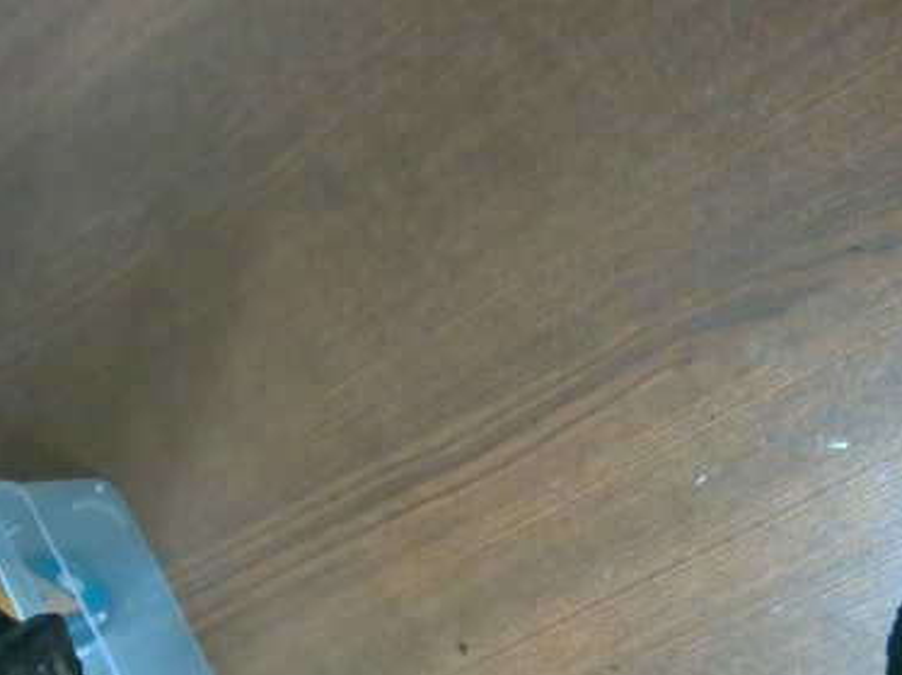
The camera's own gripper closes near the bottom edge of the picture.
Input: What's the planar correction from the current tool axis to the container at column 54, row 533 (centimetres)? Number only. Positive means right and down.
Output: (-16.7, 12.5)
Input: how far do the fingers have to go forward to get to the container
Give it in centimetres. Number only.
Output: 19.5
